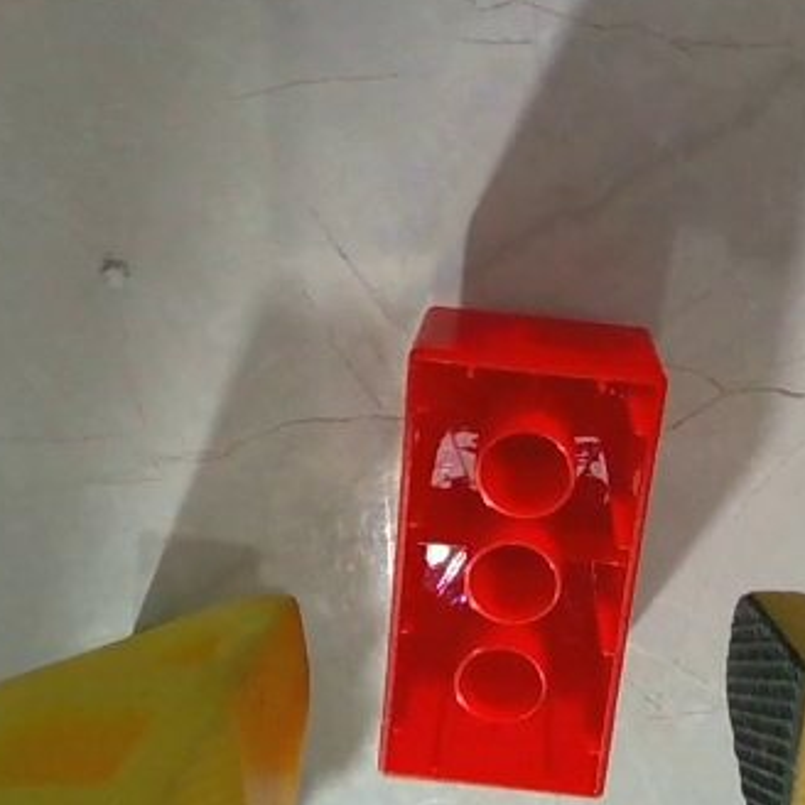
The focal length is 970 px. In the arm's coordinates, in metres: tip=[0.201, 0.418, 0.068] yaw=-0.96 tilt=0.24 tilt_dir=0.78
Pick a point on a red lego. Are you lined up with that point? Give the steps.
Red lego: pixel (533, 413)
Going straight down, the gripper lands at: (527, 505)
Gap right in the image ≈ 0.001 m
Gap up in the image ≈ 0.012 m
Image right, in the arm's axes = (cos(yaw), sin(yaw)) = (cos(-0.96), sin(-0.96)) = (0.574, -0.819)
Image up, in the arm's axes = (-sin(yaw), cos(yaw)) = (0.819, 0.574)
Move = gap right · image right + gap up · image up = 0.001 · (0.574, -0.819) + 0.012 · (0.819, 0.574) = (0.010, 0.006) m
New position = tip + move = (0.201, 0.418) + (0.010, 0.006) = (0.211, 0.424) m
Length of the move = √(0.010² + 0.006²) = 0.012 m
Lined up (within 0.02 m)? 0.012 < 0.02, so yes
